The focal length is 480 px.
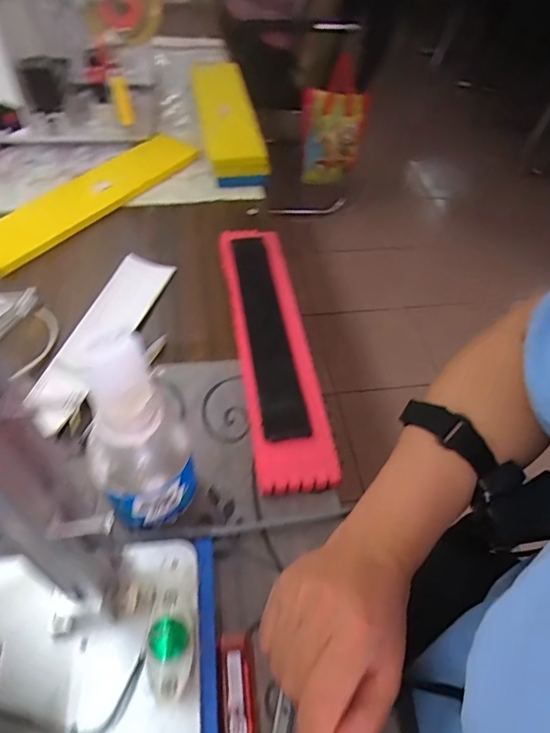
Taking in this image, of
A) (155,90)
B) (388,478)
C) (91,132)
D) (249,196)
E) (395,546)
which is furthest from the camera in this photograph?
(155,90)

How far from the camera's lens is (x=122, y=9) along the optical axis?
78.4 cm

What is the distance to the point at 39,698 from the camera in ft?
0.929

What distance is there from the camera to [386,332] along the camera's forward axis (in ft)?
4.633

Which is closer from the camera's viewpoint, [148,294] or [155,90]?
[148,294]

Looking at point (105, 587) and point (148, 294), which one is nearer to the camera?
point (105, 587)

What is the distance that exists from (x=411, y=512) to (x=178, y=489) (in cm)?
16.7

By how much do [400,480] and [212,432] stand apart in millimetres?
167

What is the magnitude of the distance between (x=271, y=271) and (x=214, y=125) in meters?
0.408

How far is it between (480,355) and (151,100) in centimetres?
77.2

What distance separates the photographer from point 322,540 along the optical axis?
0.380 metres

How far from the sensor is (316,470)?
1.292 feet

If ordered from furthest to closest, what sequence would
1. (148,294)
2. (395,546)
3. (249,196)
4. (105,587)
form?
(249,196) > (148,294) > (395,546) > (105,587)

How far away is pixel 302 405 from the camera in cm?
43.0

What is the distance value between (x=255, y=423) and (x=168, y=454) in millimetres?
117

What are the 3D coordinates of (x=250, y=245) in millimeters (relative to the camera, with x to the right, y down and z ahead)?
(-29, -144, 571)

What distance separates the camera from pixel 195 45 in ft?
2.998

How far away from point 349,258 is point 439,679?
1.375 m

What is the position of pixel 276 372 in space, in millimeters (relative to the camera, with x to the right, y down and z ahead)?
(1, 6, 450)

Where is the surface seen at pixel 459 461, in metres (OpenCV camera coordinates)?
(0.132, 0.068, 0.345)

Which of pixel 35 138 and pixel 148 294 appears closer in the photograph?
pixel 148 294

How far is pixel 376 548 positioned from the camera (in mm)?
327

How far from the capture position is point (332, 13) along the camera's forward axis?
4.687 feet
